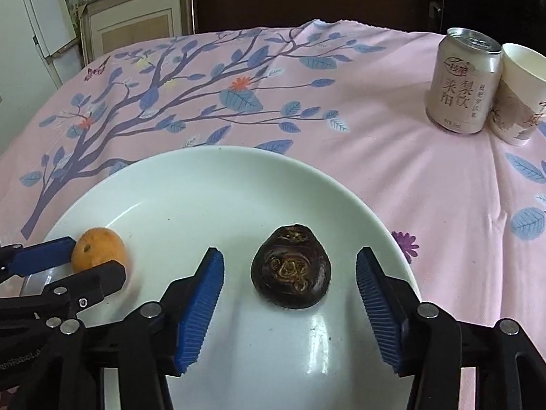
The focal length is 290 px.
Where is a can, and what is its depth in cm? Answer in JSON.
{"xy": [469, 61], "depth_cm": 19.6}
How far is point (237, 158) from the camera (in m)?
0.202
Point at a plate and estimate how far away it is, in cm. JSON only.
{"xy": [282, 391], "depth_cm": 12.5}
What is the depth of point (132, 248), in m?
0.185
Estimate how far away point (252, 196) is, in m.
0.198
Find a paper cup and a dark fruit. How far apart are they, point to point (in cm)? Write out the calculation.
Paper cup: at (532, 82), depth ≈ 17.6 cm
Dark fruit: at (290, 272), depth ≈ 14.8 cm
Gap across the image ≈ 24.6 cm
Depth gap = 17.6 - 14.8 = 2.8 cm
Distance = √(gap across the image² + depth gap²) = √(24.6² + 2.8²) = 24.8 cm
